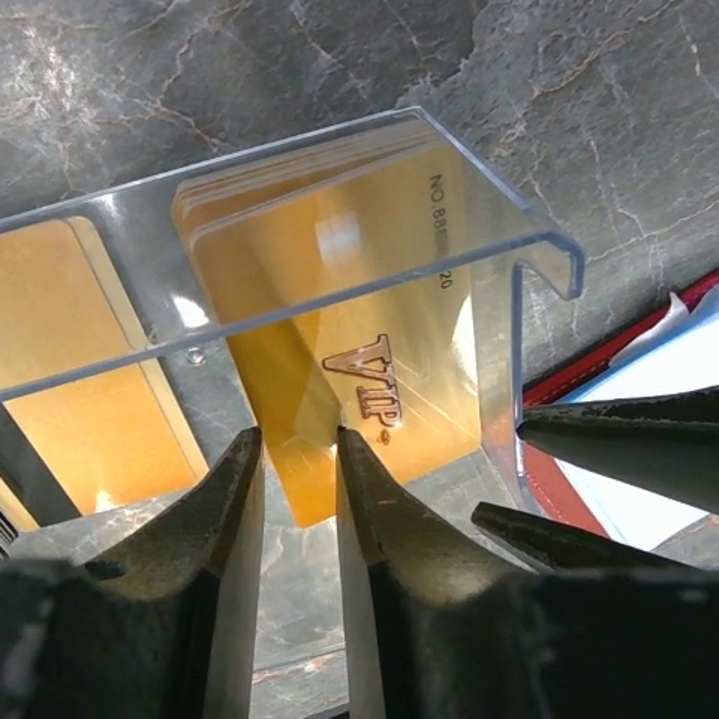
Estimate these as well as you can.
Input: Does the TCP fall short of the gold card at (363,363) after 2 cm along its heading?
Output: no
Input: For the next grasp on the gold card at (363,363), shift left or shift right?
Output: Right for the gold card at (363,363).
